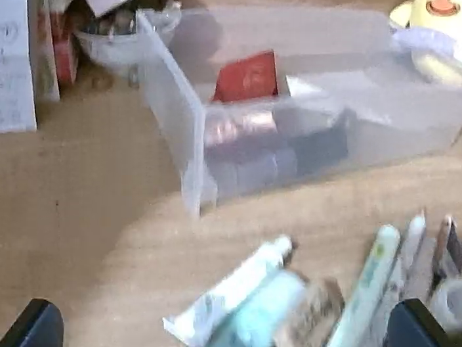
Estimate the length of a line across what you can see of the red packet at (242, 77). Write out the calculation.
Physical size ~ 5.2 cm
Endpoints: (216, 81), (276, 72)
Apparent size = sqrt((276 - 216)**2 + (81 - 72)**2) = 61 px
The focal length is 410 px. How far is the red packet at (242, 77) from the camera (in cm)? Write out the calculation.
Depth = focal length * physical size / apparent size = 410 * 5.2 / 61 = 35.0 cm
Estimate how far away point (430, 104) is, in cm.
27.5
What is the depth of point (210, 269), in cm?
22.5
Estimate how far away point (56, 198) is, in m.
0.26
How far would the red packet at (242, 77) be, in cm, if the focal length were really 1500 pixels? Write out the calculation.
Depth = focal length * physical size / apparent size = 1500 * 5.2 / 61 = 127.9 cm
